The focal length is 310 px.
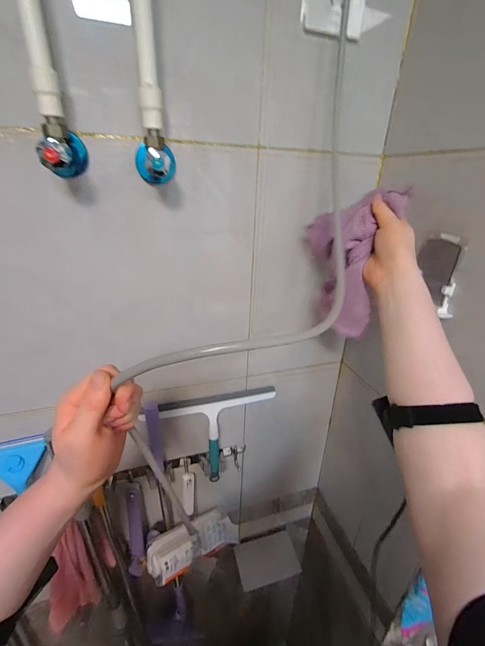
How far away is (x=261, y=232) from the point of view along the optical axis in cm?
50.1

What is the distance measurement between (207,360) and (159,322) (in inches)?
5.10

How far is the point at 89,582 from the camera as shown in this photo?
2.074ft

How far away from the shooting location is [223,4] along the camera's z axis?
0.372 meters

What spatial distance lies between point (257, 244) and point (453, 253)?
272 mm

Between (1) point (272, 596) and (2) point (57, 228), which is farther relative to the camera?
(1) point (272, 596)

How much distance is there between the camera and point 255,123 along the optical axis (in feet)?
1.417

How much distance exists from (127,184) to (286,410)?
1.727 ft

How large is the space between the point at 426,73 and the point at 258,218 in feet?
1.081

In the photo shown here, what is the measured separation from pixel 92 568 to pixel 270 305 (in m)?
0.648

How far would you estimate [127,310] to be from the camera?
19.35 inches

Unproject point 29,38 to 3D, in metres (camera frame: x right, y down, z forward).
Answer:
(-0.209, -0.279, 0.303)

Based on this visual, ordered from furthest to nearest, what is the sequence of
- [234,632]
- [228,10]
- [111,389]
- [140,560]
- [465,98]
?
[234,632], [140,560], [465,98], [228,10], [111,389]

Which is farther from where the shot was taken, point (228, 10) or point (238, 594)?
point (238, 594)

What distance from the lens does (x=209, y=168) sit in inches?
17.22

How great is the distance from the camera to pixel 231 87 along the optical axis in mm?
410

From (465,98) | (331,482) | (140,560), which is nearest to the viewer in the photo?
(465,98)

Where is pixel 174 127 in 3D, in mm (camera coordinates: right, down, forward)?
(-90, -258, 408)

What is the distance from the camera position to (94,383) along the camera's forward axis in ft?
0.817

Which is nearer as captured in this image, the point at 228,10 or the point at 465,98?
the point at 228,10

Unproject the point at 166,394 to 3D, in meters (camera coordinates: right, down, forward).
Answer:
(-0.137, 0.128, 0.560)

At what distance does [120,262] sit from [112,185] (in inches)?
4.21

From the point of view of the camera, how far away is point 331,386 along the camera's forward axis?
0.690 m
